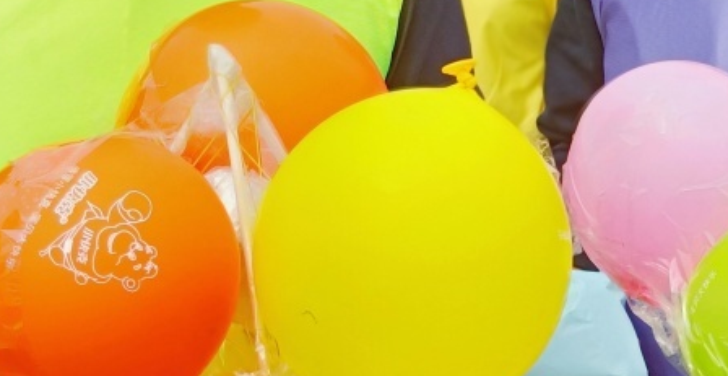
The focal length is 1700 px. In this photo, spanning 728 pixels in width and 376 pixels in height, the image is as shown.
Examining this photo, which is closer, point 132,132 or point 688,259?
point 132,132

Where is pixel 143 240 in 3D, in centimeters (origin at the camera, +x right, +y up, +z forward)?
(-15, -3, 113)

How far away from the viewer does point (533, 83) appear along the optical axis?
4.05m

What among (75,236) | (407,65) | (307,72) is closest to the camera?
(75,236)

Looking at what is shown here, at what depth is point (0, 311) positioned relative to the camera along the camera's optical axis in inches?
44.6

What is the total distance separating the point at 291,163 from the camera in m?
1.21

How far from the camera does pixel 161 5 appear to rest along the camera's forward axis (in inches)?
60.2

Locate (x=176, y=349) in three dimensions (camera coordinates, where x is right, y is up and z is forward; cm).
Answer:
(-13, -11, 116)

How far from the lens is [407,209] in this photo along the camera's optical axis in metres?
1.16

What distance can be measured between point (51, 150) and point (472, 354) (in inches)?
12.9

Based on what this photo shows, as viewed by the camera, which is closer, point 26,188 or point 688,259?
point 26,188

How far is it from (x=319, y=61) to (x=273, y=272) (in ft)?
0.74

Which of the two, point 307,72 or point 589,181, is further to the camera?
point 589,181

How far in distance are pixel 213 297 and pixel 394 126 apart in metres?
0.17

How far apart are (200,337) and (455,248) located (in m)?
0.19

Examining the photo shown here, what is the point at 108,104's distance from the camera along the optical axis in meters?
1.51

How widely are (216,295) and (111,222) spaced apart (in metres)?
0.09

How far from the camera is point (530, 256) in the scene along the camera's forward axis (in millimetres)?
1198

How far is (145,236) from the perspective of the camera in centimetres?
113

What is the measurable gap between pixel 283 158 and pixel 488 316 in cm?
23

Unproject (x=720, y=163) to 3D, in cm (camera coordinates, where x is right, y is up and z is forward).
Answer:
(32, 2, 153)

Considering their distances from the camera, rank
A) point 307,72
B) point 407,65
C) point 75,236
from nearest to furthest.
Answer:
point 75,236 → point 307,72 → point 407,65

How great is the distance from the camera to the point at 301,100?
4.40 feet
